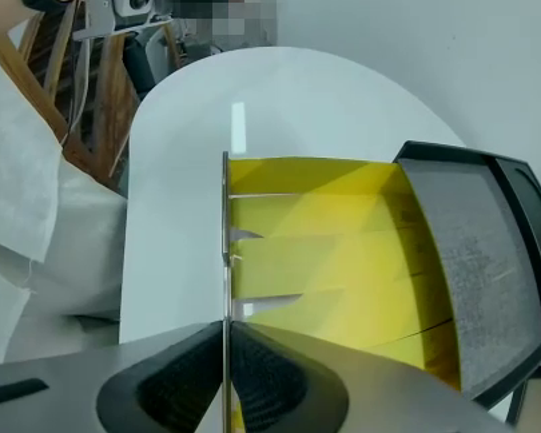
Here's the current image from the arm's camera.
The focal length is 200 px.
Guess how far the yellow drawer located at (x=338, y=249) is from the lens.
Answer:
16.1 cm
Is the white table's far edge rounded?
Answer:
Yes, the far edge of the white table is curved.
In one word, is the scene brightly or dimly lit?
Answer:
Brightly
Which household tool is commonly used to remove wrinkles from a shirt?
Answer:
A clothes iron
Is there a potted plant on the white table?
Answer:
No, there is not.
